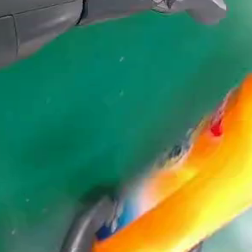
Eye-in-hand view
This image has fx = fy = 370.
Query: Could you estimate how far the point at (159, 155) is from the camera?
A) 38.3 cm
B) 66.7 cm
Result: A
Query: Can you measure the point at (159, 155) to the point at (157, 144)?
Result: 1.7 cm
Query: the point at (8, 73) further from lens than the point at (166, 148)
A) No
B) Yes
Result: A
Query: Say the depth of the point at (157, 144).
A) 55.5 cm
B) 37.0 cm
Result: B
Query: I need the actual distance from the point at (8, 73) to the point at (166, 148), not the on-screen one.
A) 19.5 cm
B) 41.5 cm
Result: A
